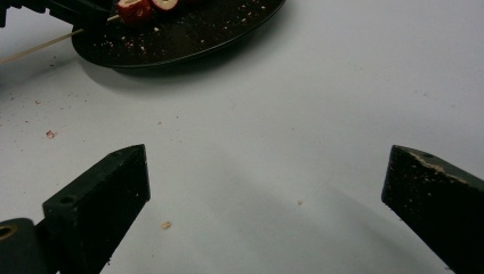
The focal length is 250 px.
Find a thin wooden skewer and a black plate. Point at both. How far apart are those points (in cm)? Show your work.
Thin wooden skewer: at (22, 54), depth ≈ 25.8 cm
Black plate: at (184, 34), depth ≈ 21.8 cm
Offset in the image plane ≈ 17.9 cm
Depth offset = 25.8 − 21.8 = 4.0 cm
Straight-line distance = √(offset in the image plane² + depth offset²) = √(17.9² + 4.0²) = 18.3 cm
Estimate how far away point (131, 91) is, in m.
0.20
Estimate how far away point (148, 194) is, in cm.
9.2
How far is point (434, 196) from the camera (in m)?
0.07
